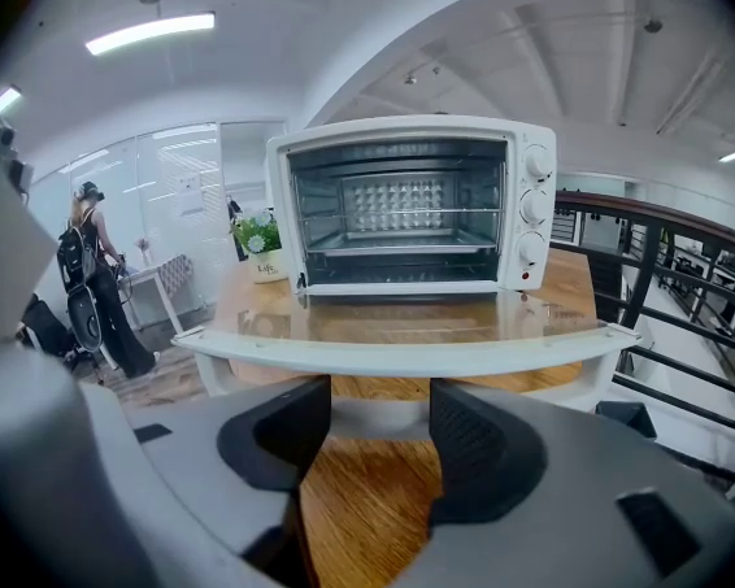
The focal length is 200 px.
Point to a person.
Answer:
(114,305)

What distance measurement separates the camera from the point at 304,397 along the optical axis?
80 millimetres

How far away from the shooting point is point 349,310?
234mm

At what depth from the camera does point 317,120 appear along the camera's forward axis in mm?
1990

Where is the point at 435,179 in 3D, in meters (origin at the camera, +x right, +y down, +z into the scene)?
(0.162, -0.277, 0.412)

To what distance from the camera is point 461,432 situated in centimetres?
6.8

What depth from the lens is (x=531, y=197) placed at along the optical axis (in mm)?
202

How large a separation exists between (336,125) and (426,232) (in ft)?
1.080

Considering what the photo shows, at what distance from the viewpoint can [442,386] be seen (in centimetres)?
8.6

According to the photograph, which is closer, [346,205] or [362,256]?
[362,256]

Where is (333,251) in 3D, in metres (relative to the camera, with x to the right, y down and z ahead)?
(-0.055, -0.068, 0.307)

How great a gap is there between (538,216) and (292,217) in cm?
36.5

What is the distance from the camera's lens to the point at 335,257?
317mm

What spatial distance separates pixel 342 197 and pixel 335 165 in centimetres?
18.1

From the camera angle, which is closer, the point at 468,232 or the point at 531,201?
the point at 531,201

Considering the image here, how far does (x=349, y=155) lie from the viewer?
10.41 inches

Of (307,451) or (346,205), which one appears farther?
(346,205)

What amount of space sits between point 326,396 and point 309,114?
316.8 cm
